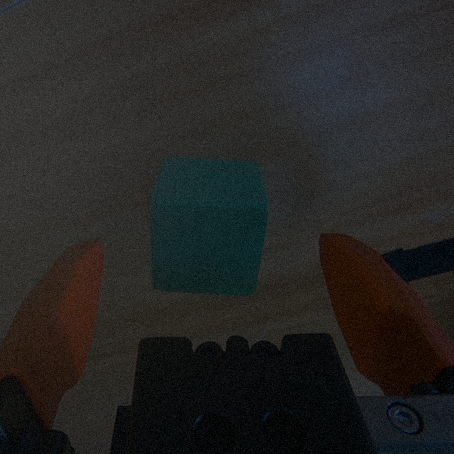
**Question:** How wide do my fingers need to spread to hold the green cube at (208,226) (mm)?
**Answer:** 40mm

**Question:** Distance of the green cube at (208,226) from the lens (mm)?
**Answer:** 128mm

